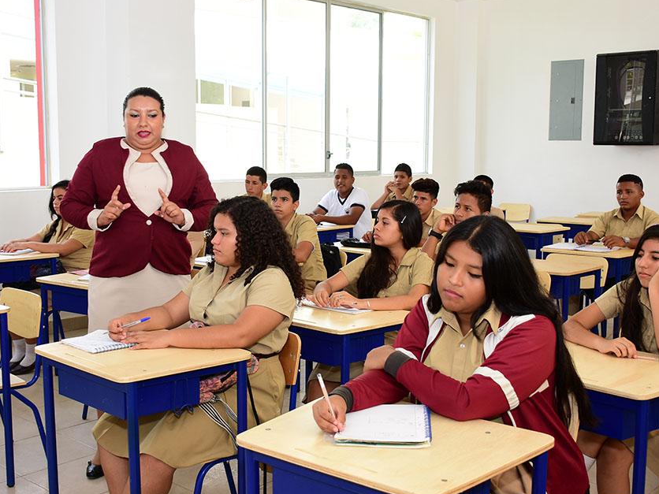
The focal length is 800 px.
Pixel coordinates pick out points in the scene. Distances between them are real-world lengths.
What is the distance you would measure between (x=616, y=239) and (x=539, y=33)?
4173mm

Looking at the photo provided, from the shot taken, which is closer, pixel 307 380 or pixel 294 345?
pixel 294 345

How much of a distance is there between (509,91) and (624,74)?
1568mm

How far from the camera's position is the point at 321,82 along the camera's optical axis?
8428 mm

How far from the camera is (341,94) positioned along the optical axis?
341 inches

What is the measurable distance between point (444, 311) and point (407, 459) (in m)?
0.52

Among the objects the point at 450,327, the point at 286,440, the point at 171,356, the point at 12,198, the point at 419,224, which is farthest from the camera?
the point at 12,198

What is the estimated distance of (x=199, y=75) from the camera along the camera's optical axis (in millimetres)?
7272

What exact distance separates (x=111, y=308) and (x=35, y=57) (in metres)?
3.69

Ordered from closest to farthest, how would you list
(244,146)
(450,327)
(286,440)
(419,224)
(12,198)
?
(286,440)
(450,327)
(419,224)
(12,198)
(244,146)

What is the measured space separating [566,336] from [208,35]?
214 inches

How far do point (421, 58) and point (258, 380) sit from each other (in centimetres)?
751

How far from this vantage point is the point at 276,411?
2.67 m

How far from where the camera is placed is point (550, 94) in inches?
361

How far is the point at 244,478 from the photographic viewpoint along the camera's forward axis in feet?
5.73

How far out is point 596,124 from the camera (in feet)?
27.8

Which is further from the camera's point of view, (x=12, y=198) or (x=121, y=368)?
(x=12, y=198)

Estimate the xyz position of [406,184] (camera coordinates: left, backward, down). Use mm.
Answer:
(-716, -7511, -581)

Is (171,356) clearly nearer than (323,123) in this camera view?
Yes

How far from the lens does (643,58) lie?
315 inches

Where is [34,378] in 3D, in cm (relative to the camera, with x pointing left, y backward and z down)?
(125, -336, 56)

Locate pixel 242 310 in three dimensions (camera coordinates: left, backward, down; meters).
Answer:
(0.28, -2.60, 0.21)

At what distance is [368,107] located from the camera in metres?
8.96
